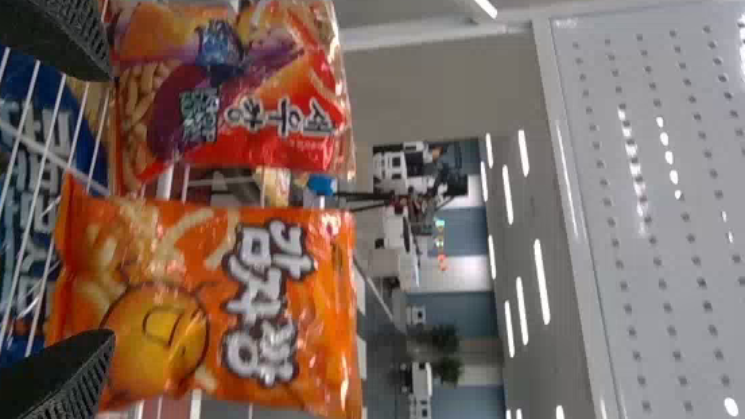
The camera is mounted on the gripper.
how long the red-orange bag at <233, 85> in real life
[A] 7 in
[B] 13 in
Answer: [A]
For my depth test, please say which of the red-orange bag at <233, 85> and the orange bag at <220, 307> is the farther object.
[A] the red-orange bag
[B] the orange bag
Answer: [A]
Could you tell me whether the red-orange bag at <233, 85> would fit into a gap 3.5 in wide?
[A] No
[B] Yes
Answer: [A]
